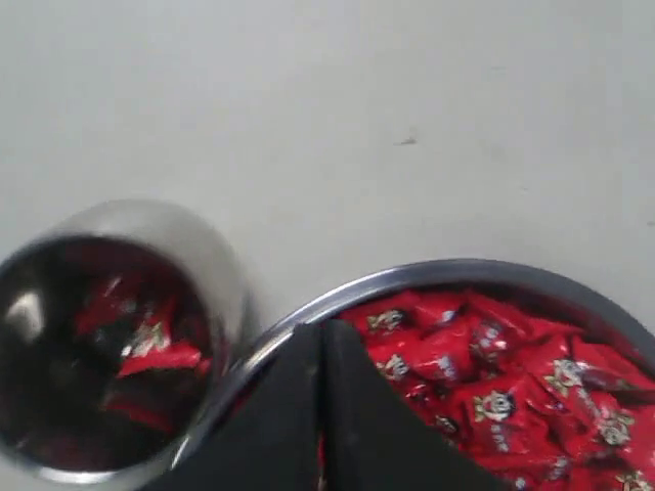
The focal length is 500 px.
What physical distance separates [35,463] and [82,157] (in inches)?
4.48

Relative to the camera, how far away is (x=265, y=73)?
0.678ft

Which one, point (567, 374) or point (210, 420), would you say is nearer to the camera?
point (210, 420)

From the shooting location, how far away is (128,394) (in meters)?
0.173

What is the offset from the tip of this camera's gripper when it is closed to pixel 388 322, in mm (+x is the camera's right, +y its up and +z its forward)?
(26, -8, 83)

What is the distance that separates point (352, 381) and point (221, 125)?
145 mm

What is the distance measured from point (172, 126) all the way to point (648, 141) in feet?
0.691

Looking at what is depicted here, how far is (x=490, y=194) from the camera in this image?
0.742 feet

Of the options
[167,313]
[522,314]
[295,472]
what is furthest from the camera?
[522,314]

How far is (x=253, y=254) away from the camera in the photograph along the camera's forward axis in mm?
216

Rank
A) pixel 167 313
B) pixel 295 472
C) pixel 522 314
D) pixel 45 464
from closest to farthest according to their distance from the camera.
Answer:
1. pixel 295 472
2. pixel 45 464
3. pixel 167 313
4. pixel 522 314

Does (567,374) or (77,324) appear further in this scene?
(567,374)

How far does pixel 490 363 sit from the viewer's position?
0.212 metres

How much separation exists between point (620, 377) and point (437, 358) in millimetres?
74

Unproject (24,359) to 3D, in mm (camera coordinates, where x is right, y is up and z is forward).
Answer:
(-90, -41, 152)

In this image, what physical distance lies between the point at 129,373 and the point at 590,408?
7.07 inches

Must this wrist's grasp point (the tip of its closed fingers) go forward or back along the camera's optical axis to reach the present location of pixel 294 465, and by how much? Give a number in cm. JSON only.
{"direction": "back", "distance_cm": 5.7}

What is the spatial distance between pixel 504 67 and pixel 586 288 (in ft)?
0.322

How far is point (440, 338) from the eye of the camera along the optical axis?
209 mm

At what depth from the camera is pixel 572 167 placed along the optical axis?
0.751 feet

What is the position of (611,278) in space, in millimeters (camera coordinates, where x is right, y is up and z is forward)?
(134, -26, 239)

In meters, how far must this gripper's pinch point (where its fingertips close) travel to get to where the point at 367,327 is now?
0.085

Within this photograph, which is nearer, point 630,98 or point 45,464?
point 45,464

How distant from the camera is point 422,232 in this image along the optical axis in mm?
224

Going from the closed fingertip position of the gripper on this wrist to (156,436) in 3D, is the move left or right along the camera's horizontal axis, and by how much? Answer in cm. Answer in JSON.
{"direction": "left", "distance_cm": 4.9}

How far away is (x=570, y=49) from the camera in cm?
22.1

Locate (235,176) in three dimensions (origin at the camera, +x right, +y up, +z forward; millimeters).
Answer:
(-38, 20, 211)
